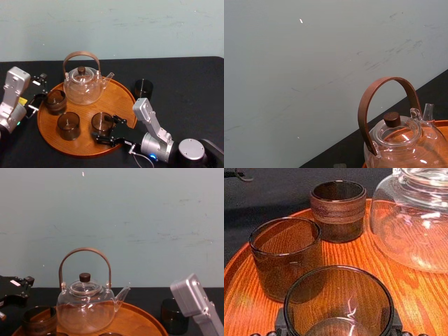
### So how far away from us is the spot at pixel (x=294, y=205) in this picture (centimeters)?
Approximately 42.8 cm

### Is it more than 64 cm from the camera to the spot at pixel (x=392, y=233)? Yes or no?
No

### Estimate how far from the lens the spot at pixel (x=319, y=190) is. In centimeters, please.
Approximately 33.1 cm

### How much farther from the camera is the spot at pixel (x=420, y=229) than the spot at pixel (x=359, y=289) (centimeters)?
Approximately 5.6 cm

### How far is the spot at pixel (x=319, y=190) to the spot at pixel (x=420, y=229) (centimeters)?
Approximately 14.8 cm

